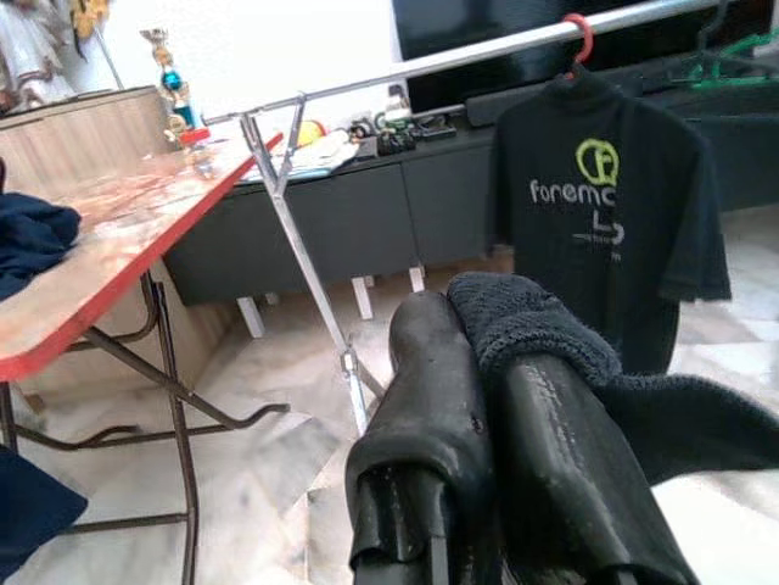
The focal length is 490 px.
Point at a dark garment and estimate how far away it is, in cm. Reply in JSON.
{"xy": [39, 230], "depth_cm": 52.8}
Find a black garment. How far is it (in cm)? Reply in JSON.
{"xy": [604, 198], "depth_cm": 75.0}
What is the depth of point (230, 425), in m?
1.076
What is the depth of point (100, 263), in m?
0.513
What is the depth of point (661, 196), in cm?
69.0
